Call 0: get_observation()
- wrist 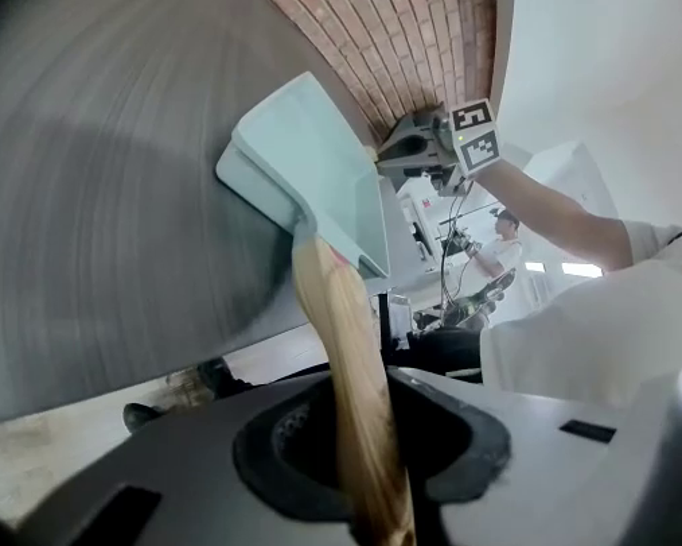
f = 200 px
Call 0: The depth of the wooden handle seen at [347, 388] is eight centimetres.
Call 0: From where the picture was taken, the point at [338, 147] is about twenty-four centimetres away.
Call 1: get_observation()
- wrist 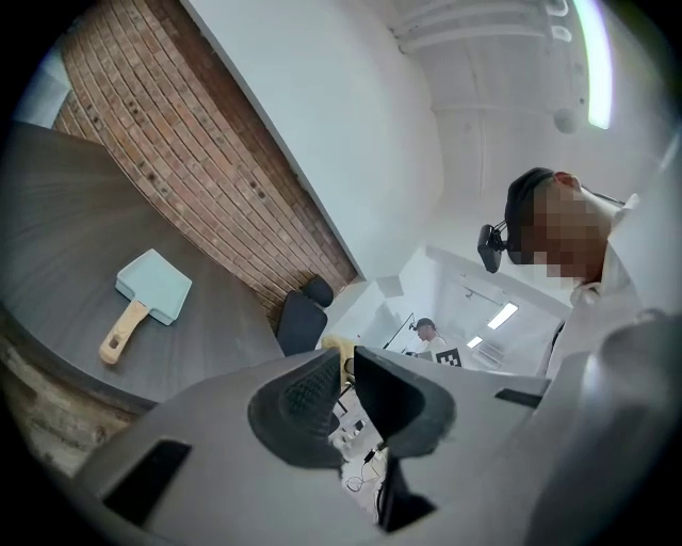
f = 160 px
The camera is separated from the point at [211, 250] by seventy-two centimetres.
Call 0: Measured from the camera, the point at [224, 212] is ten centimetres away.
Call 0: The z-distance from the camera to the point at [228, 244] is ten centimetres.
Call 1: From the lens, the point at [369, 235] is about one hundred twenty-six centimetres away.
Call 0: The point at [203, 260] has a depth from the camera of nine centimetres.
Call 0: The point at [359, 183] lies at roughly twenty-six centimetres from the camera.
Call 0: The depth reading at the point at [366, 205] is twenty-four centimetres.
